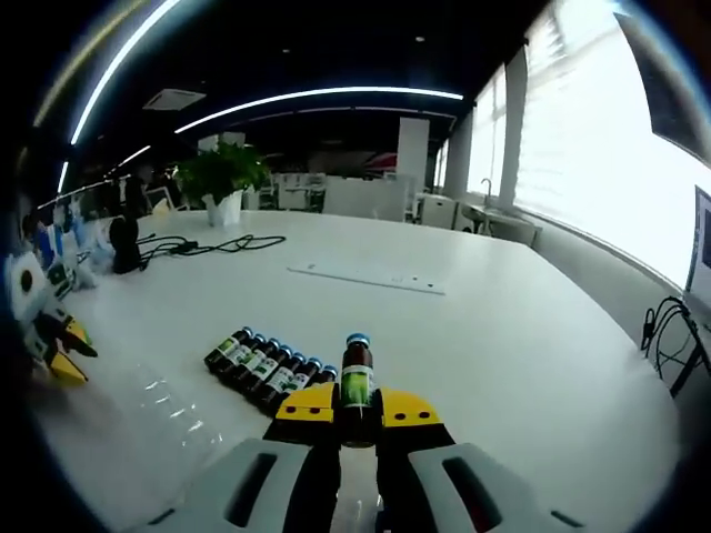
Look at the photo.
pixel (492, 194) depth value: 2.33 m.
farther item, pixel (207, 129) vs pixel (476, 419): Pixel (207, 129).
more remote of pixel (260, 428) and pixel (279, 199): Pixel (279, 199).
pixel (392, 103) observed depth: 3.87 m.
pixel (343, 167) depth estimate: 5.23 m.
